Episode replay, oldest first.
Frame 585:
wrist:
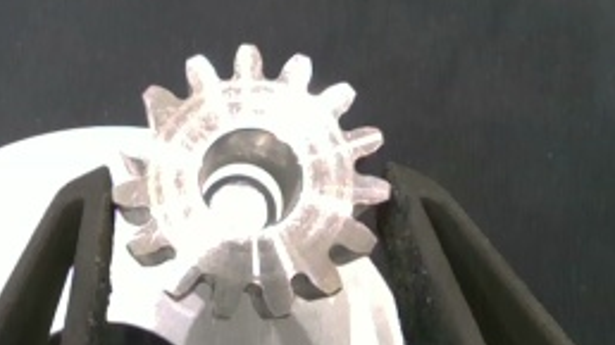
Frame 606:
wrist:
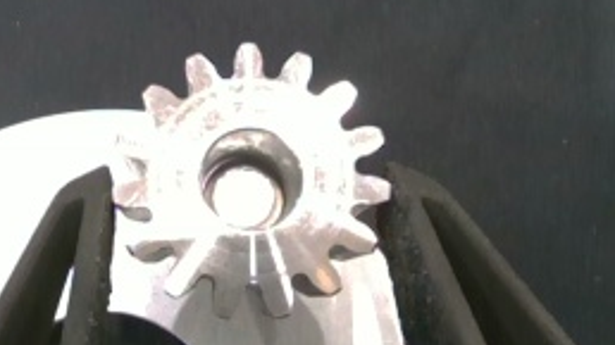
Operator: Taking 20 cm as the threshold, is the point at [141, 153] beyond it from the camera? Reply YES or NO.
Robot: NO.
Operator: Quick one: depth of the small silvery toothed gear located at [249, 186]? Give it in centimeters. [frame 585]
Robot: Approximately 11.7 cm.
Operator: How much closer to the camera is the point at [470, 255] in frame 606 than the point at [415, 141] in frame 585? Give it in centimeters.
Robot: 7.7 cm.
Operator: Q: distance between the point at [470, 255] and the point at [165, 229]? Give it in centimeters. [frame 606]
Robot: Approximately 4.0 cm.
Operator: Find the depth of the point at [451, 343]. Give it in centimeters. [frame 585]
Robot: Approximately 9.1 cm.
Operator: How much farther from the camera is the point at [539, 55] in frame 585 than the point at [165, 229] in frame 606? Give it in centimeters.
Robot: 8.1 cm.
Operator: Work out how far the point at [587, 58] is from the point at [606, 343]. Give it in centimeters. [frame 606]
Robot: Approximately 6.1 cm.
